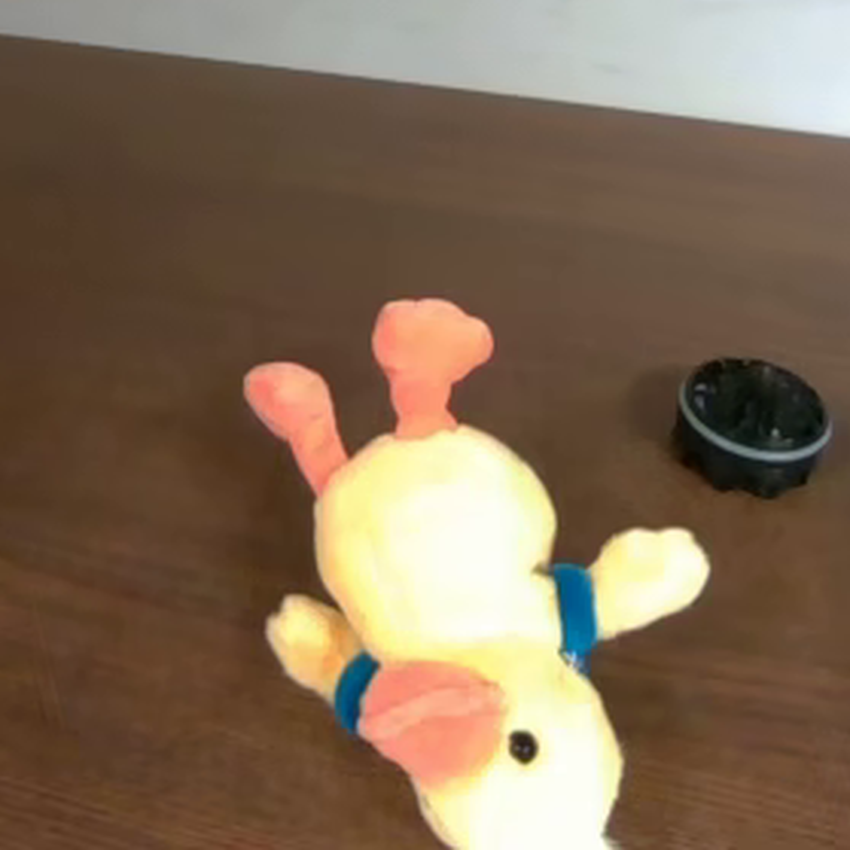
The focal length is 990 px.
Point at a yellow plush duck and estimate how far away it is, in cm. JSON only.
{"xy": [452, 623], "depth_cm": 24.1}
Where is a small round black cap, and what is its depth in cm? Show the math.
Position in the image: (757, 421)
Opposite edges: (674, 426), (830, 426)
Apparent size = 830 - 674 = 156 px
True size ~ 5.4 cm
Distance from the camera = focal length * true size / apparent size = 990 * 5.4 / 156 = 34.3 cm
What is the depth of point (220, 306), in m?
0.43
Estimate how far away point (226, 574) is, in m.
0.31
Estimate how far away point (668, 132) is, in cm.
58.8
